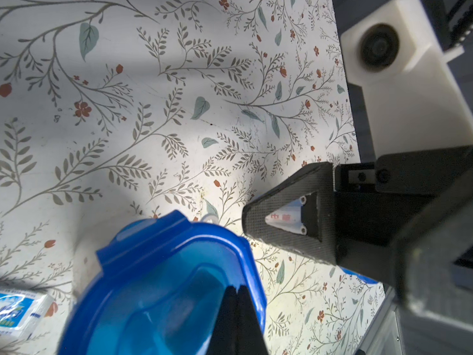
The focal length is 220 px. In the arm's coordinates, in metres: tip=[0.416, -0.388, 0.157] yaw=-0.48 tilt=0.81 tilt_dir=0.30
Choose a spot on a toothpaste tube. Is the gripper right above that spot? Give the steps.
Toothpaste tube: at (3, 311)
Spot straight below the gripper: (143, 237)
Error right in the image ≈ -0.094 m
Error up in the image ≈ -0.034 m
Image right, in the arm's axes = (cos(yaw), sin(yaw)) = (cos(-0.48), sin(-0.48)) = (0.887, -0.462)
Image up, in the arm's axes = (-sin(yaw), cos(yaw)) = (0.462, 0.887)
Move = error right * image right + error up * image up = -0.094 * (0.887, -0.462) + (-0.034) * (0.462, 0.887) = (-0.099, 0.013) m
Goal = tip + move = (0.416, -0.388) + (-0.099, 0.013) = (0.317, -0.375) m
Distance to move = sqrt((-0.099)^2 + 0.013^2) = 0.100 m
Lined up (within 0.02 m)? 0.100 >= 0.02, so no
